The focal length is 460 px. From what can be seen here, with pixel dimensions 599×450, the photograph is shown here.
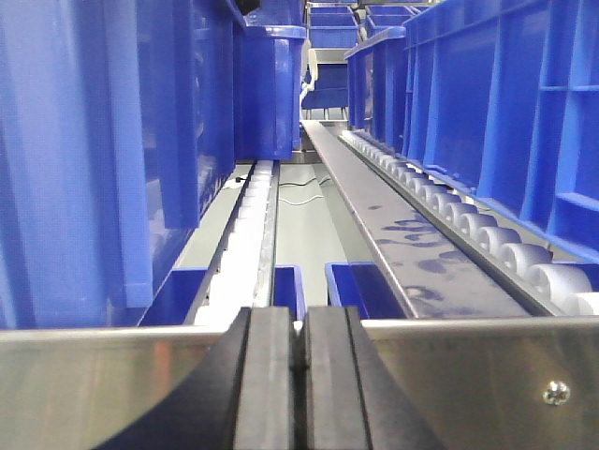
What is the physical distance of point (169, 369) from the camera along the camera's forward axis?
16.2 centimetres

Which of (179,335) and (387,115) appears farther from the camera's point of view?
(387,115)

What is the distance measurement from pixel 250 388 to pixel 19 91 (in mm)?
134

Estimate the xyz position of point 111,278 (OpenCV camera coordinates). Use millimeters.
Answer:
(-75, 31, 198)

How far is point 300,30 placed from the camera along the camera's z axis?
59.5cm

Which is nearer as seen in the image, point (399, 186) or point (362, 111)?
point (399, 186)

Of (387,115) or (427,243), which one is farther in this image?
(387,115)

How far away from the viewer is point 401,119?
57.4cm

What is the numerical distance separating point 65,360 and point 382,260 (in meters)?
0.162

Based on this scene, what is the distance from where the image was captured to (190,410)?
7.3 cm

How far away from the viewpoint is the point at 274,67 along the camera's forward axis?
1.919 ft

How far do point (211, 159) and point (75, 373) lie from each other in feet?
0.841

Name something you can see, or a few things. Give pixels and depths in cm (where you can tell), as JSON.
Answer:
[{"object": "blue bin wall", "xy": [94, 141], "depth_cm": 17.7}, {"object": "roller tracks", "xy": [254, 226]}]

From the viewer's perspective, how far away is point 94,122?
17.6 cm

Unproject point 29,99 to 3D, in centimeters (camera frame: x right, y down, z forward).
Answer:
(-8.8, -3.6, 16.0)

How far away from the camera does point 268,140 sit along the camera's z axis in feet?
2.030

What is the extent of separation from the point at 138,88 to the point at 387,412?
156 mm

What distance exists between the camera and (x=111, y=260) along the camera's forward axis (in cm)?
19.7
